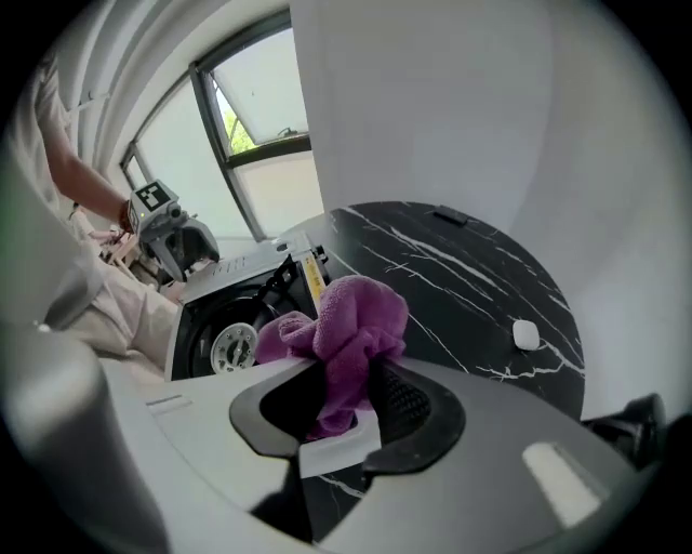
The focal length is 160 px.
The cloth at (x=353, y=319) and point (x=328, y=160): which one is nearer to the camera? The cloth at (x=353, y=319)
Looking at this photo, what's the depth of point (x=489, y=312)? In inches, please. Around 9.3 inches
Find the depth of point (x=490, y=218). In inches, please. Around 26.7 inches
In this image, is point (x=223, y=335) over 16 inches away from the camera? No
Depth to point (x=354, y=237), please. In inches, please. Around 16.2 inches
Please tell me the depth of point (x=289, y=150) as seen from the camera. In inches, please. Around 35.2 inches
